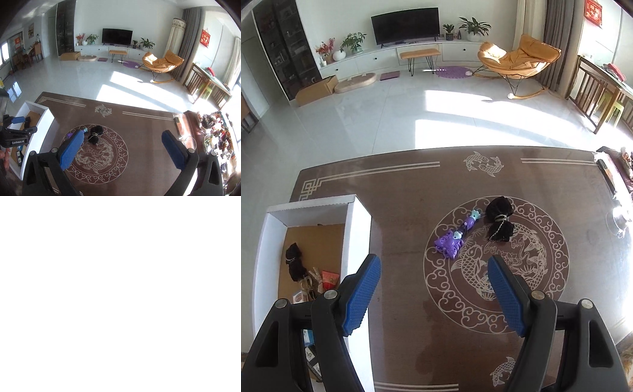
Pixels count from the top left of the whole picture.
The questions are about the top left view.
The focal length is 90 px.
[INFO] depth reading for the box at x=45, y=125: 0.40 m.
[INFO] the point at x=147, y=57 distance from the box at x=45, y=125: 2.18 m.
[INFO] the point at x=167, y=110 distance from lens: 1.38 m.
[INFO] the point at x=147, y=57 distance to camera: 1.90 m.
[INFO] depth order the point at x=127, y=90 vs the point at x=71, y=119 - farther: The point at x=127, y=90.
[INFO] the point at x=84, y=90 z-depth: 1.47 m.
